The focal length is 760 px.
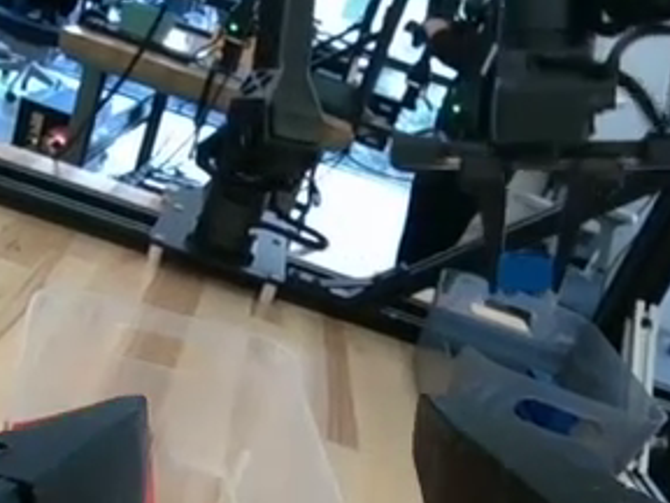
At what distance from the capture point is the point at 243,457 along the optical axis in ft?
1.42

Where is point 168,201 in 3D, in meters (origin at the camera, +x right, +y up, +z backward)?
(-0.166, 0.050, -0.739)

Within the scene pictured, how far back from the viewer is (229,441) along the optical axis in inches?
17.68

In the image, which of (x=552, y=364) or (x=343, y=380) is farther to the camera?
(x=552, y=364)

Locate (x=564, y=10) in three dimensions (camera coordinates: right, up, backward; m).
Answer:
(0.131, 0.141, -0.477)

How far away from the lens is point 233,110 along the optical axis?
665 mm

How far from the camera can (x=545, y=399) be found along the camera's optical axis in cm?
51.6

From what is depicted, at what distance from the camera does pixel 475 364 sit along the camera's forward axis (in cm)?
52.1

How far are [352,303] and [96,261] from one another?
0.24 m

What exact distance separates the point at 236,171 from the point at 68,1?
327.5cm

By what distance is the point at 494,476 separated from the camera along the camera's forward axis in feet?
0.27

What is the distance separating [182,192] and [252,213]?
0.387 ft

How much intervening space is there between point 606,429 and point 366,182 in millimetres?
3050

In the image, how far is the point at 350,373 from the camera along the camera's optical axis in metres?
0.61

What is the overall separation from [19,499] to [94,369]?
420mm

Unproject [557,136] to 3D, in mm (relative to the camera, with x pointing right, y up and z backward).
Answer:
(124, 65, -462)

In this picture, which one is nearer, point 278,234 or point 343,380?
point 343,380

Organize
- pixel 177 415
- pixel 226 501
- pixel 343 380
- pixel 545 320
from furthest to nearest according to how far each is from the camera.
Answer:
pixel 545 320
pixel 343 380
pixel 177 415
pixel 226 501

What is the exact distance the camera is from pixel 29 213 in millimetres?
662

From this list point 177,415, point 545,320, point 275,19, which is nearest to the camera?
point 177,415

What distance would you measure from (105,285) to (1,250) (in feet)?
0.29

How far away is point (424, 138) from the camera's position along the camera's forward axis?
0.50 metres

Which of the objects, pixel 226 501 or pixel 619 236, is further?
pixel 619 236
